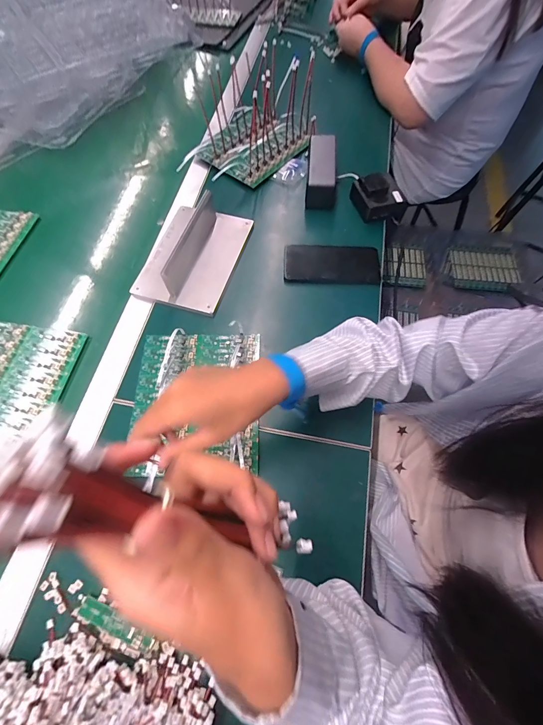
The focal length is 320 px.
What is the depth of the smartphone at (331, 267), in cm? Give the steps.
Opposite edges: (284, 263), (379, 266)
Actual size parallel to the image plane ≈ 15.5 cm
Apparent size = √((379 − 284)² + (266 − 263)²) = 95 px
Depth = focal length × actual size / apparent size = 320 × 15.5 / 95 = 52.2 cm
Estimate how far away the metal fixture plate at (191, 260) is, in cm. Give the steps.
Opposite edges: (208, 190), (141, 299)
Actual size parallel to the image plane ≈ 20.4 cm
Apparent size = √((208 − 141)² + (299 − 190)²) = 128 px
Depth = focal length × actual size / apparent size = 320 × 20.4 / 128 = 51.0 cm
